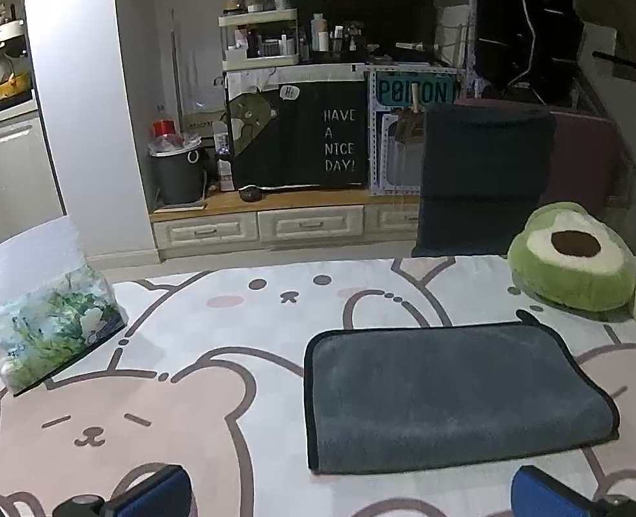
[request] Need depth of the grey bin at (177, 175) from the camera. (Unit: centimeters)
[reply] 217 cm
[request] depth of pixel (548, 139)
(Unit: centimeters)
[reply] 122 cm
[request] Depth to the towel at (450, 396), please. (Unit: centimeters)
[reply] 44 cm
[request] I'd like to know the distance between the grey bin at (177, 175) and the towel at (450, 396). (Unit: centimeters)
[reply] 196 cm
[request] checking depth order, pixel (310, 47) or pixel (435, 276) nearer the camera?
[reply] pixel (435, 276)
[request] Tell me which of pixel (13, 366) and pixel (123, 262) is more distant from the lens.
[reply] pixel (123, 262)
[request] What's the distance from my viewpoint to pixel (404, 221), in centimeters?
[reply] 224 cm
